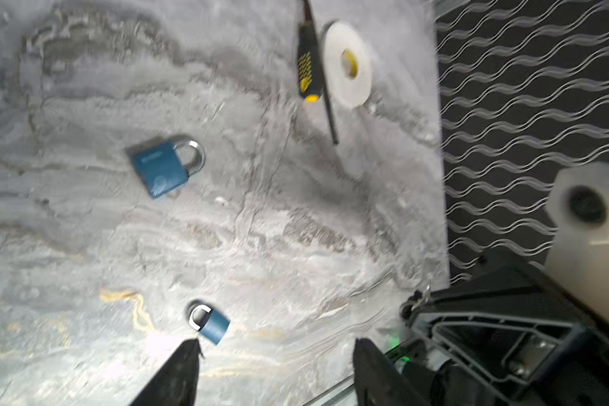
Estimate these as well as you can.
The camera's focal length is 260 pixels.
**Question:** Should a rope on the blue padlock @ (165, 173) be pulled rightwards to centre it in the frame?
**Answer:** Yes.

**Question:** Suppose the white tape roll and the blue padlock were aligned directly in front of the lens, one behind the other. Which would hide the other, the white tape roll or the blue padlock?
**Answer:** The blue padlock.

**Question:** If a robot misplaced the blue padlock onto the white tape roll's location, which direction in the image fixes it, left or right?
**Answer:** Left.

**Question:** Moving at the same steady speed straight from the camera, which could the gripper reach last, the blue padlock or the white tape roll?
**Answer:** The white tape roll.

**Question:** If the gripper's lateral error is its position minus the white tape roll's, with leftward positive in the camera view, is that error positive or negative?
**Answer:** Positive.

